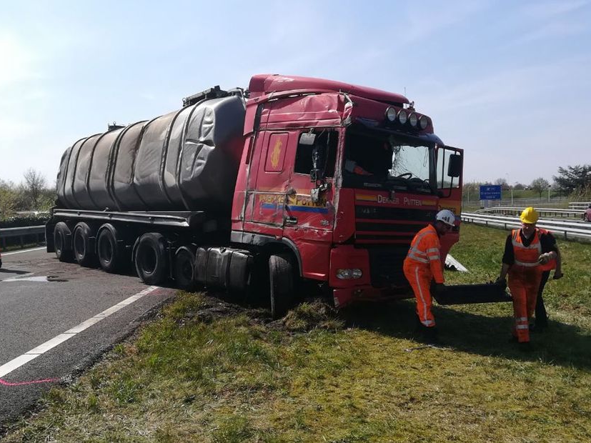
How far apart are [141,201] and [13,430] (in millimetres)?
7282

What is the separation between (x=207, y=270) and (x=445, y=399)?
4.91m

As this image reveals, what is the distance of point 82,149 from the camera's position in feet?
42.3

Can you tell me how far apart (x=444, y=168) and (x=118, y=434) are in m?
5.38

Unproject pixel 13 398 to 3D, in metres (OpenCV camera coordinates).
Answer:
(-2.10, 1.32, 3.96)

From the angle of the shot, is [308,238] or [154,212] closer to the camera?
[308,238]

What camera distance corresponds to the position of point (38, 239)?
21454 millimetres

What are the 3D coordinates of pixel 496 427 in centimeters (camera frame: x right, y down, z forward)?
(132, 135, 345)

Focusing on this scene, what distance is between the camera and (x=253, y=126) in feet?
24.9

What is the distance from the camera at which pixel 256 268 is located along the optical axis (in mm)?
7379

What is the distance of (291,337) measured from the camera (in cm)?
590

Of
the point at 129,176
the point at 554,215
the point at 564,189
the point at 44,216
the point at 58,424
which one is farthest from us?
the point at 564,189

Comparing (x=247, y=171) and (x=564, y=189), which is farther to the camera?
(x=564, y=189)

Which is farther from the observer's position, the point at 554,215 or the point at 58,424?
the point at 554,215

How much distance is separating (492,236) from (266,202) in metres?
13.5

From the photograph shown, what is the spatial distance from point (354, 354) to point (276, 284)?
173 centimetres

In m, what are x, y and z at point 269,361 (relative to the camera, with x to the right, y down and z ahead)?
(-0.24, 1.28, 4.84)

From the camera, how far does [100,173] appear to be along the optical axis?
38.7ft

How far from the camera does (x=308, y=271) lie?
20.7 feet

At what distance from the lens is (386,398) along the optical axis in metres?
3.99

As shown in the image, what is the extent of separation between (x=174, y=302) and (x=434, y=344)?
3.78 m

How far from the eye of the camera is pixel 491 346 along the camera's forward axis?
5.56m

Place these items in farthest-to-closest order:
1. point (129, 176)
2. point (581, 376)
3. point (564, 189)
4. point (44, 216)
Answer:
point (564, 189), point (44, 216), point (129, 176), point (581, 376)
